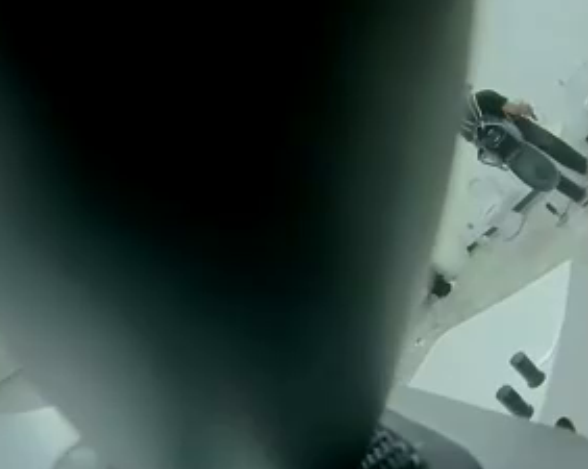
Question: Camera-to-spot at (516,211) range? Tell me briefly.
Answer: The camera depth at the spot at (516,211) is 337 centimeters.

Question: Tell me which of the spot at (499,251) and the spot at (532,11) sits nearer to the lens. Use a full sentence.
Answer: From the camera's viewpoint, the closer of the spot at (499,251) and the spot at (532,11) is the spot at (532,11).

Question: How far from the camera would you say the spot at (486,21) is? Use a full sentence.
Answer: The distance from the camera to the spot at (486,21) is 267 centimeters.

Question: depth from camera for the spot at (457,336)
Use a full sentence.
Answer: Measured from the camera, the spot at (457,336) is 122 centimeters away.

